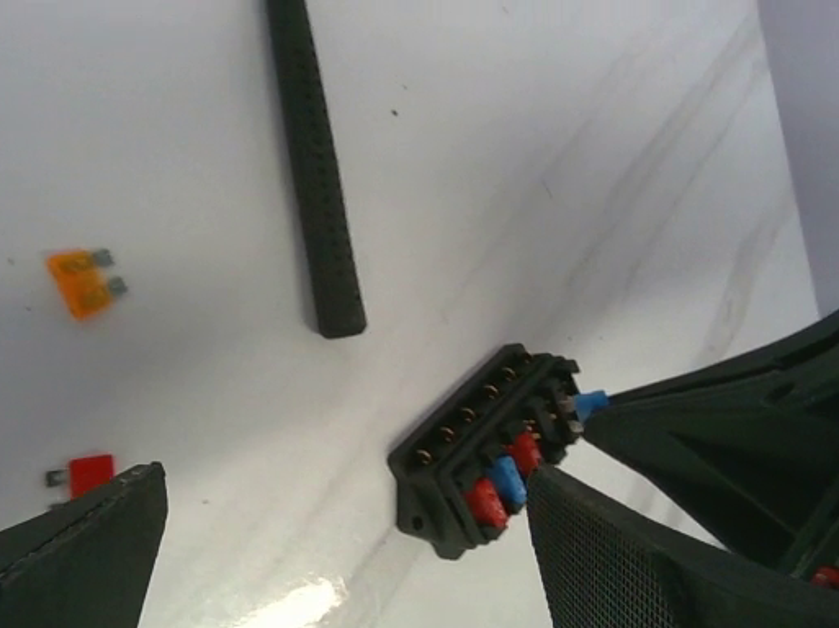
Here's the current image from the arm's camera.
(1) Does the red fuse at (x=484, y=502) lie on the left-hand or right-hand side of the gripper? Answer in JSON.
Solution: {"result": "right"}
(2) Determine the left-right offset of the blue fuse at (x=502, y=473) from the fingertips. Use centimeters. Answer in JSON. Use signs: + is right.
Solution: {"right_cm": 6.6}
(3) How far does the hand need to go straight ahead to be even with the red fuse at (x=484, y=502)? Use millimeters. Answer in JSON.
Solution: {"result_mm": 39}
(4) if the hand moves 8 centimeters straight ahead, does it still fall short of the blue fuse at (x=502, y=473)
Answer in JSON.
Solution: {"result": false}
